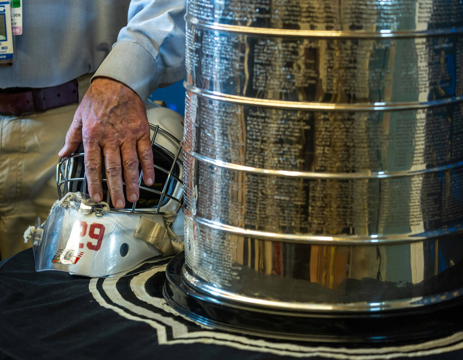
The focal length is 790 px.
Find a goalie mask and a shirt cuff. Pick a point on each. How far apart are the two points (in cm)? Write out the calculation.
Goalie mask: at (108, 224), depth ≈ 102.9 cm
Shirt cuff: at (131, 68), depth ≈ 108.7 cm
Offset across the image ≈ 21.4 cm
Depth offset = 108.7 - 102.9 = 5.8 cm
Straight-line distance = √(offset across the image² + depth offset²) = √(21.4² + 5.8²) = 22.2 cm
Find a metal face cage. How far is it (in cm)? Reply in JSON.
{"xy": [148, 195], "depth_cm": 114.9}
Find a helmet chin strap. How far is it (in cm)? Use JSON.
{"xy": [158, 236], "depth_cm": 106.6}
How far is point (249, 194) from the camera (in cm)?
86.6
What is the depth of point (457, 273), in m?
0.904
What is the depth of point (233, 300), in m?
0.888
